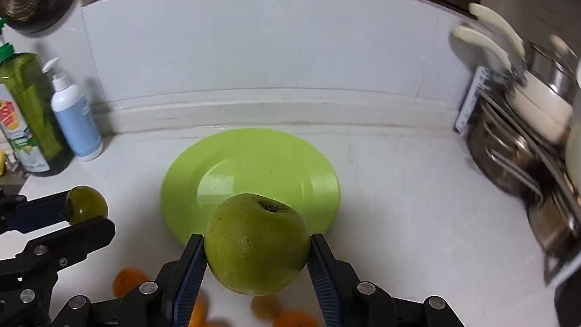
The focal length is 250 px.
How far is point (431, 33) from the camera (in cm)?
31.3
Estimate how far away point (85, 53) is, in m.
0.33
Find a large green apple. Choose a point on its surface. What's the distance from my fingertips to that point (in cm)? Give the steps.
Where the fingertips would meet: pixel (258, 241), depth ≈ 12.9 cm
Large green apple: pixel (256, 240), depth ≈ 9.7 cm
Forward = object depth − fingertip depth = 9.7 − 12.9 = -3.2 cm
Right of the fingertips ≈ -0.1 cm
Down from the fingertips ≈ -1.0 cm
Distance = √(forward² + right² + down²) = √((-3.2)² + (-0.1)² + (-1.0)²) = 3.4 cm
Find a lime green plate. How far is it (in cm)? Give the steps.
Location: (272, 164)
Edges: (161, 191), (335, 175)
Size in the image = √((335 − 161)² + (191 − 175)²) = 175 px
Actual size ≈ 22.3 cm
Depth = focal length × actual size ÷ size in the image = 250 × 22.3 ÷ 175 = 31.9 cm
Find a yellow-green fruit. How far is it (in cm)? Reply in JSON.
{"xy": [85, 203], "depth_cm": 11.7}
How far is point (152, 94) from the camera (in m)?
0.40
